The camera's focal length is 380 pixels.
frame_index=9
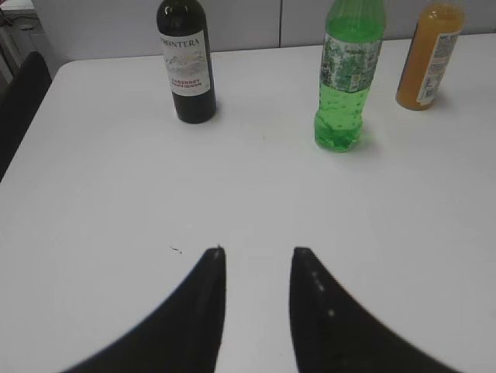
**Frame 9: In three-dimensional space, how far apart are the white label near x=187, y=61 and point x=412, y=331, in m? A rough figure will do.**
Around 0.39 m.

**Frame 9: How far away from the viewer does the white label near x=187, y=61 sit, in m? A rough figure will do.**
Around 0.48 m.

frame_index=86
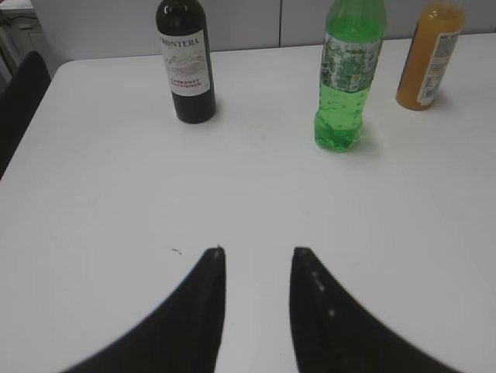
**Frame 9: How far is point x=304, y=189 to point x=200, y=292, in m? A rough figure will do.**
Around 0.39 m.

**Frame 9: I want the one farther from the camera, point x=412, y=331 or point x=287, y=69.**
Point x=287, y=69.

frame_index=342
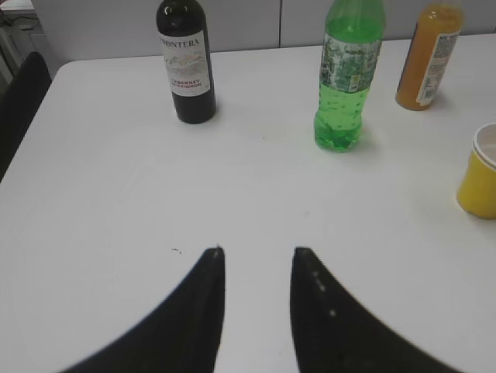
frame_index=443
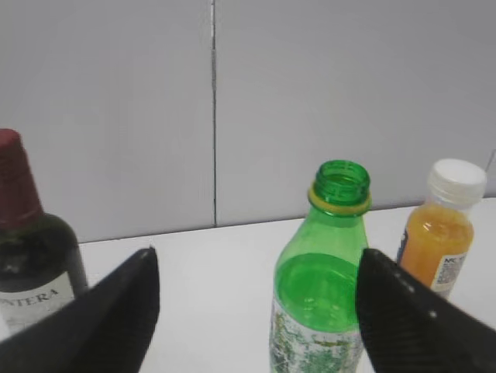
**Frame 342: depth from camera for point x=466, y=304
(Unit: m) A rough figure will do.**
Around 0.36 m.

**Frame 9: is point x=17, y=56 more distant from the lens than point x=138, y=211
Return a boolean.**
True

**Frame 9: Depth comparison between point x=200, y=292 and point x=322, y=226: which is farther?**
Point x=322, y=226.

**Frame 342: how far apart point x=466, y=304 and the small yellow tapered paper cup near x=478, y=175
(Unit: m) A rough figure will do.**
Around 0.13 m.

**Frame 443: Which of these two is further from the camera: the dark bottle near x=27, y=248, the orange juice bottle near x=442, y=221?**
The orange juice bottle.

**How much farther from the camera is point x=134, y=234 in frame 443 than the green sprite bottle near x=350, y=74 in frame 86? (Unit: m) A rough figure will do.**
0.11 m.

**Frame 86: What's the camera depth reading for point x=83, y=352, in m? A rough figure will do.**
Around 0.34 m.

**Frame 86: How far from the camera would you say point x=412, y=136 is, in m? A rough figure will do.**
Around 0.53 m.

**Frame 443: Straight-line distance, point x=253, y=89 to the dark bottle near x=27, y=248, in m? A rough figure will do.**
Around 0.29 m.

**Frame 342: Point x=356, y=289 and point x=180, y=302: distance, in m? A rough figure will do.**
Around 0.32 m.

